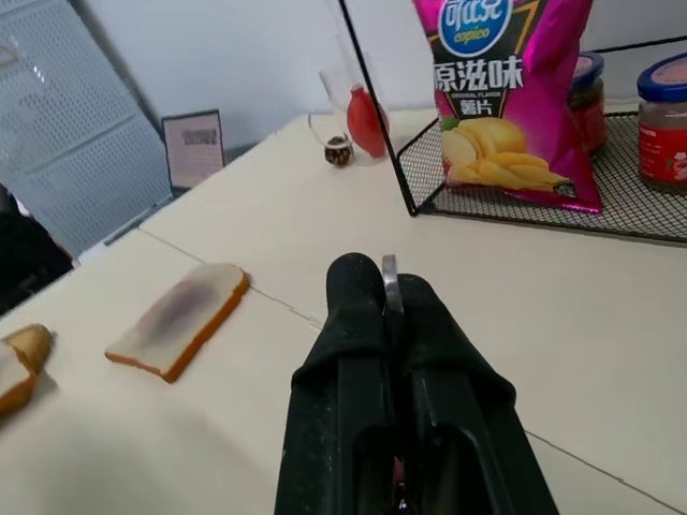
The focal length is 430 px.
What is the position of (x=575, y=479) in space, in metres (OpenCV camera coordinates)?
(0.111, 0.105, 0.196)

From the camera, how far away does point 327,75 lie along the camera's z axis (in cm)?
51.0

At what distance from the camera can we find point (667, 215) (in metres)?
0.30

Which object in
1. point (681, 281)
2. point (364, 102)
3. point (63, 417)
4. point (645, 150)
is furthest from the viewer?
point (364, 102)

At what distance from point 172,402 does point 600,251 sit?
13.53 inches

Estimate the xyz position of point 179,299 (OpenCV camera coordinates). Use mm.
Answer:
(-163, 44, 433)

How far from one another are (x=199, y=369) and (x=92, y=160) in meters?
1.33

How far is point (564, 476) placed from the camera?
19.8 centimetres

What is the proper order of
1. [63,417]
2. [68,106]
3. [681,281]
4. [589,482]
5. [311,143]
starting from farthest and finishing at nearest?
1. [68,106]
2. [311,143]
3. [63,417]
4. [681,281]
5. [589,482]

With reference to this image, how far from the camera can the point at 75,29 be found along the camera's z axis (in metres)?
1.29

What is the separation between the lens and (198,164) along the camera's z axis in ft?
3.62

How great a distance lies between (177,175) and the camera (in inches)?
47.45

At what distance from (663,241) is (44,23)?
5.291ft

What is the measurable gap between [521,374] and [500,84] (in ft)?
0.65

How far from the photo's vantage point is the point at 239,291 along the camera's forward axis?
417 millimetres

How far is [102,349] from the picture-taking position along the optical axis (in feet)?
1.45

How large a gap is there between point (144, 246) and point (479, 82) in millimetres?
532

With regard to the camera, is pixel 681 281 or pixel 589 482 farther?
pixel 681 281

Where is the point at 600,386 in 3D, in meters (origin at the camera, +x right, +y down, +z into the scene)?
(0.141, 0.070, 0.226)

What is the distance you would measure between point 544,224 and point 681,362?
0.14m

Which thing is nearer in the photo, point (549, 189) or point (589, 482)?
point (589, 482)

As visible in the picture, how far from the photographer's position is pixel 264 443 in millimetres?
274
